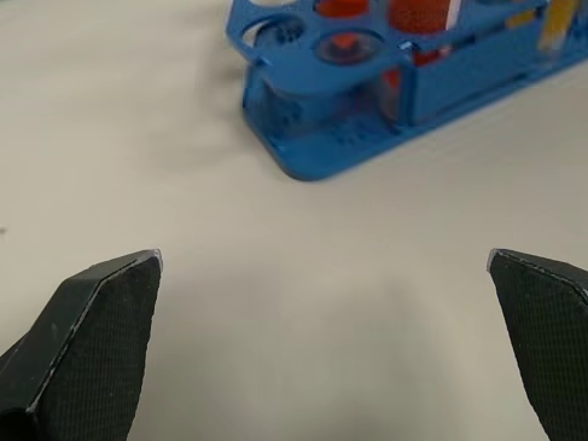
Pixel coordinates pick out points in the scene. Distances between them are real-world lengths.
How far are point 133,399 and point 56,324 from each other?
0.024 meters

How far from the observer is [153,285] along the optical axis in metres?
0.098

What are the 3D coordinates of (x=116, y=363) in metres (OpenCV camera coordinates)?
(-0.028, 0.023, 0.076)

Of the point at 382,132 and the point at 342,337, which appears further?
the point at 382,132

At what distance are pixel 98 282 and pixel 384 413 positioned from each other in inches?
3.43

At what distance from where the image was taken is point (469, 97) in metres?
0.225

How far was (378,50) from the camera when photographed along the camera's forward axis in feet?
0.647

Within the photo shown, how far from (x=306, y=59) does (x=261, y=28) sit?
4.2 centimetres

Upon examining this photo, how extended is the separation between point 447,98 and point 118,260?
0.575 feet

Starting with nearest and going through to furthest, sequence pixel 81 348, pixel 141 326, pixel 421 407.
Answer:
pixel 81 348 < pixel 141 326 < pixel 421 407

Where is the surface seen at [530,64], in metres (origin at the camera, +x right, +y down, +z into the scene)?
(0.113, -0.074, 0.231)

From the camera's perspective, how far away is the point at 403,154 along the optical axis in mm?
209

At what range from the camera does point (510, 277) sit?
0.096m

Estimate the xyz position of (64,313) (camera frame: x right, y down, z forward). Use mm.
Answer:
(-33, 13, 68)

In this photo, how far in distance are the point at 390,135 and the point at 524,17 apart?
0.081 meters

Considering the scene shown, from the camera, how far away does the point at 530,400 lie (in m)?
0.088

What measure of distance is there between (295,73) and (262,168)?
4.5cm

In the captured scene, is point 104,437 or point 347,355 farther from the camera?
point 347,355

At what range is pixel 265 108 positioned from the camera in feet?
0.729

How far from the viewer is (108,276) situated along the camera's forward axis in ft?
0.255

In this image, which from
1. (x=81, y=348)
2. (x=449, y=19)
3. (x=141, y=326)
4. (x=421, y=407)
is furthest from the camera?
(x=449, y=19)

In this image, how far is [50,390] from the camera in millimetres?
58

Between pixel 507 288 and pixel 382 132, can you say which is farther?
pixel 382 132
